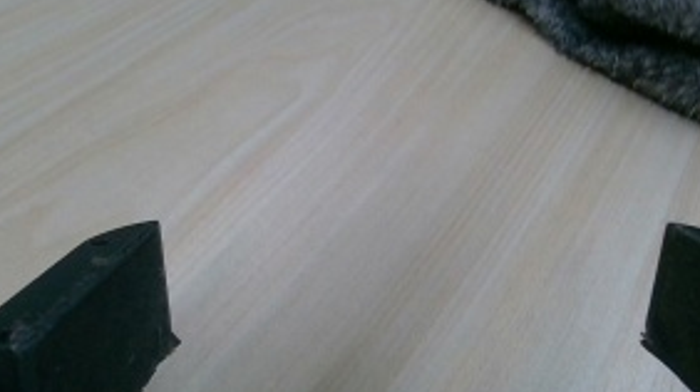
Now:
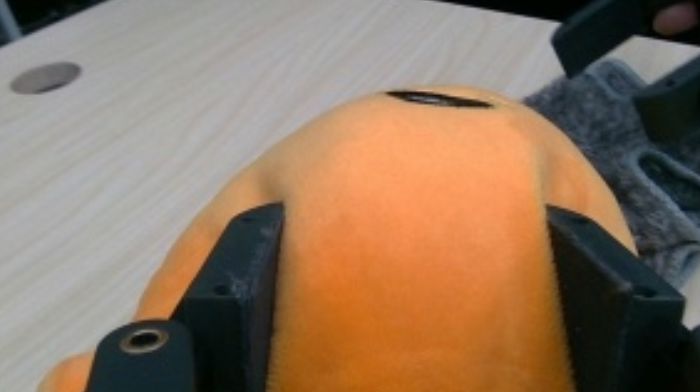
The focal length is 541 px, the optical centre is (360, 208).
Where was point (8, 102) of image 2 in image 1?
out of view
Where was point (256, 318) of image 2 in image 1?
on the gripper
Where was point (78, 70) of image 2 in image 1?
out of view
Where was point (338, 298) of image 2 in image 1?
out of view
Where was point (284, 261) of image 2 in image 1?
moved
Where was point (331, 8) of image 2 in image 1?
out of view
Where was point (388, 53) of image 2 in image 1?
out of view
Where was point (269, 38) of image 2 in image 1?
out of view
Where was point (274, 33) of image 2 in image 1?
out of view
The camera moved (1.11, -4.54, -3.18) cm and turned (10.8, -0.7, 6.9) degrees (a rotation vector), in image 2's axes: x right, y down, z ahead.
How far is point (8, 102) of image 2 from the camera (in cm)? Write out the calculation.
Match in image 1: out of view, so can't triangulate
Depth ≈ 37.3 cm
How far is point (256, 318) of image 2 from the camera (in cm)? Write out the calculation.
Match in image 1: it moves with the camera, so can't triangulate
Depth ≈ 7.6 cm
